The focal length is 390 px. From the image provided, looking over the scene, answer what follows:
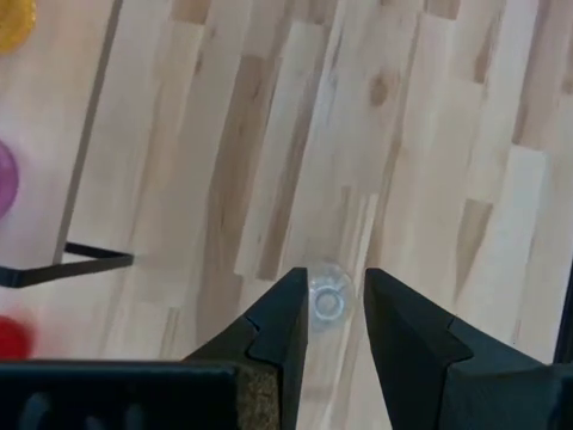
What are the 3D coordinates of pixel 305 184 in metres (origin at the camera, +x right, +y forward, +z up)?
(0.020, 0.409, 0.032)

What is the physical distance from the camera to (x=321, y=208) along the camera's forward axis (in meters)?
0.409

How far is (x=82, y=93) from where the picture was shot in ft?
0.864

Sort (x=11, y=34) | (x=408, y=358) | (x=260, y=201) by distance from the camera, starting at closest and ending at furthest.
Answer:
(x=408, y=358), (x=11, y=34), (x=260, y=201)

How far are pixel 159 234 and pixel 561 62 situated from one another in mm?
481

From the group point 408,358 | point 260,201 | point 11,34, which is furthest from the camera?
point 260,201

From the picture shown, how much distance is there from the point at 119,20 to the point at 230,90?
136mm

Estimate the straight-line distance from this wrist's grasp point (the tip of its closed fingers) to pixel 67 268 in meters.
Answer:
0.239

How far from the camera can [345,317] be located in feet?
1.329

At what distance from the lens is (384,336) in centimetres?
8.6

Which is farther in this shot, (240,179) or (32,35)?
(240,179)

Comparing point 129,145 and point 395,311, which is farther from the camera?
point 129,145

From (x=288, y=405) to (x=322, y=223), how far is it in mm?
339

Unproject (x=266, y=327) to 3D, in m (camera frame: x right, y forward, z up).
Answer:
(-0.003, 0.070, -0.020)

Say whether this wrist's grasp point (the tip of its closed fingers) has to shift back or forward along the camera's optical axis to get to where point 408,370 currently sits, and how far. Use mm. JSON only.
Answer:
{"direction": "back", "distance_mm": 36}

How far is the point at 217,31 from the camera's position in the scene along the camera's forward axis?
414 millimetres

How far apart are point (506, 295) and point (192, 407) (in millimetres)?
453

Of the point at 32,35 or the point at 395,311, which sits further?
the point at 32,35

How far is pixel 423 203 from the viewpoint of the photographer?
41.0 cm

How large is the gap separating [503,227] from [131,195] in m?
0.398

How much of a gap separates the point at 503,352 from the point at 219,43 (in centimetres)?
42.2

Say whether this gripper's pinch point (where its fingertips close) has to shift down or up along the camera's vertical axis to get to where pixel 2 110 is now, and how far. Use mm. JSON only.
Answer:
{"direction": "up", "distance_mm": 89}

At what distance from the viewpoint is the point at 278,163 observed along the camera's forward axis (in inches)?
16.14

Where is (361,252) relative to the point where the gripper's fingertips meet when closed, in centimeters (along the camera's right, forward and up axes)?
(6.4, 29.9, -2.0)

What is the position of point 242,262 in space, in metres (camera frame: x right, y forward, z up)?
(-0.045, 0.406, -0.049)

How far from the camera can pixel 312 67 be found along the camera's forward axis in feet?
1.358

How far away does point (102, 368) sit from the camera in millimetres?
37
